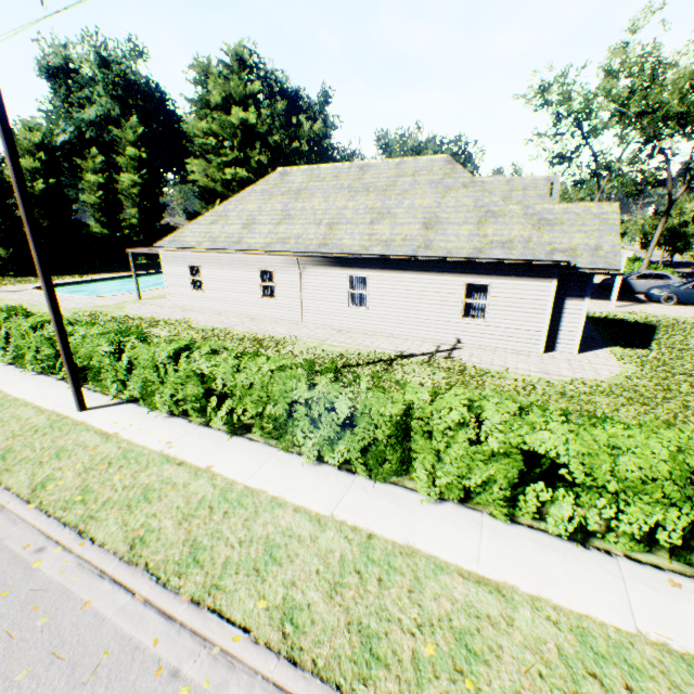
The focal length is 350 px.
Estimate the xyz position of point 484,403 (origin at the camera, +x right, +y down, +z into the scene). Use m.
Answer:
(2.35, 0.97, 5.94)

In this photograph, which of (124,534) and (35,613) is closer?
(35,613)

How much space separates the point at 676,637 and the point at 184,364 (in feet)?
28.8

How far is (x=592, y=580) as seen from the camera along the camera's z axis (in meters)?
4.59

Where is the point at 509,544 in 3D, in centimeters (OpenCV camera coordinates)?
(239, 291, 511)

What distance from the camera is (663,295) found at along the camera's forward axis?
2127 cm

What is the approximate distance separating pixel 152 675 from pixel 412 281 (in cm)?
1329

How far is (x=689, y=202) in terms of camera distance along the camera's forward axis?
1249 inches

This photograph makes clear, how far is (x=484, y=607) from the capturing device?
425 centimetres

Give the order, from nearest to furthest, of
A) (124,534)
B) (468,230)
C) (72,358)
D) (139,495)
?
(124,534), (139,495), (72,358), (468,230)

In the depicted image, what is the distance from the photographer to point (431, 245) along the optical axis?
1387 cm

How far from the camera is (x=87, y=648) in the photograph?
3932mm

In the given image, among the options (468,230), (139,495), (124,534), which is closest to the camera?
(124,534)

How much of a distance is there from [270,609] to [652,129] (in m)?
36.7

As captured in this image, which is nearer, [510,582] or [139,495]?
[510,582]

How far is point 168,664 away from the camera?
3.80m

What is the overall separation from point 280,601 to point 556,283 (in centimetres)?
1316

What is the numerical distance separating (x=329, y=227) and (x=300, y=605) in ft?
49.3

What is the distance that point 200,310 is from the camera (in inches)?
781

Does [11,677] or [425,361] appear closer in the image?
[11,677]

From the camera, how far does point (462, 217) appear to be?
14.3m

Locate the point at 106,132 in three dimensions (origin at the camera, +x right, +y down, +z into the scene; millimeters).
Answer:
(-30781, -27446, 44469)

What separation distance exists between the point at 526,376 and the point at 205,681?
1072cm
